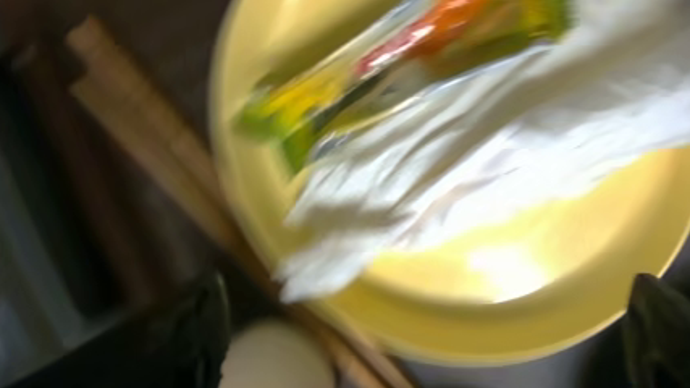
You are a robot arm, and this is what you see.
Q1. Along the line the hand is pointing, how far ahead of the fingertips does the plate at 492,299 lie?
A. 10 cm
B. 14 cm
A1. A

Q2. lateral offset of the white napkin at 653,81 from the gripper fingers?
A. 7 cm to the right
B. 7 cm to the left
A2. A

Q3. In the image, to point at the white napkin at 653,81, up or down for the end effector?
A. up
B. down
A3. A

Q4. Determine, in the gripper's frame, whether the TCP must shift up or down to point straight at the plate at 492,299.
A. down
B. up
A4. A

